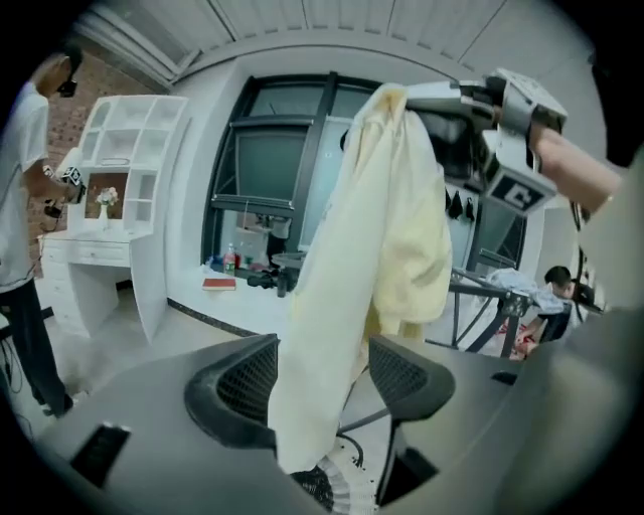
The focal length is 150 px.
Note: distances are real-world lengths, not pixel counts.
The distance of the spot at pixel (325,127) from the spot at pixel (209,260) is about 1.67 meters.
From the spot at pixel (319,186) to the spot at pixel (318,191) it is 0.04 meters.
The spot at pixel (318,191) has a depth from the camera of 1.22 meters.
